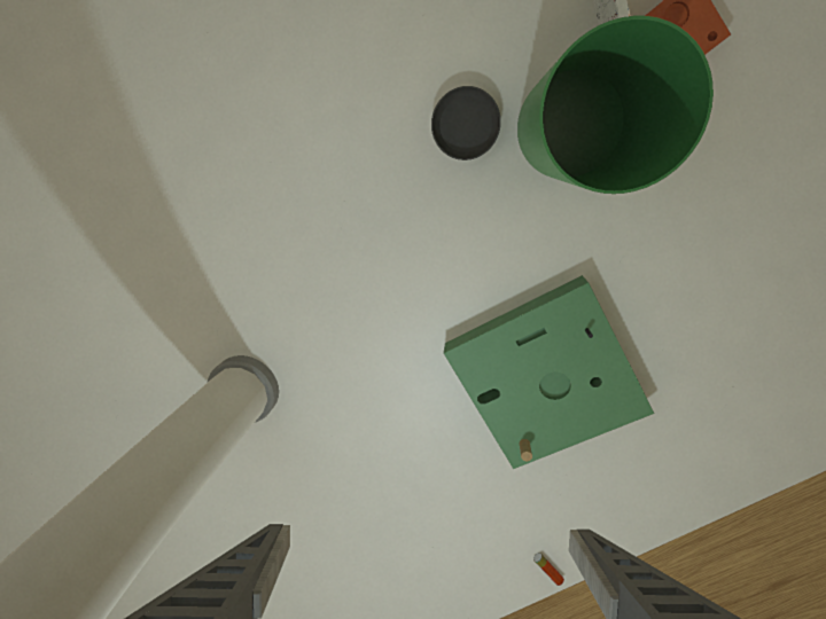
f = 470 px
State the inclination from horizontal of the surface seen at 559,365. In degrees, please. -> 0
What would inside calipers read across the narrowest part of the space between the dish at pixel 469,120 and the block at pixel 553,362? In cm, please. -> 16.6
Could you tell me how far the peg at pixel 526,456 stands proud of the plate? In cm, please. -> 2.5
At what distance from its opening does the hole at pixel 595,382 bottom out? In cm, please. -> 1.9
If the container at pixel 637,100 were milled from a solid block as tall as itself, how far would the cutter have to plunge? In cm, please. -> 17.8
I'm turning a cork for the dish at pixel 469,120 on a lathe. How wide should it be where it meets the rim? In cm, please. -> 6.6
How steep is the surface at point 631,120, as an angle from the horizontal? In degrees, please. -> 90
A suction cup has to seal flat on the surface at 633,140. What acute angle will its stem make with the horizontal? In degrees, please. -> 0
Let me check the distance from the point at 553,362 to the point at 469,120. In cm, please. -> 27.2
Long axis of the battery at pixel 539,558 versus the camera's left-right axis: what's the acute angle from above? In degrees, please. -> 49
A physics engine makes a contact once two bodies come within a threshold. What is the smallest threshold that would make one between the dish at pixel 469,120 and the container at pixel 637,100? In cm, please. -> 1.7
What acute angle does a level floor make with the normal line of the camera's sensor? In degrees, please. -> 70
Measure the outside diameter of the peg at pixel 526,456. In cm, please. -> 1.3
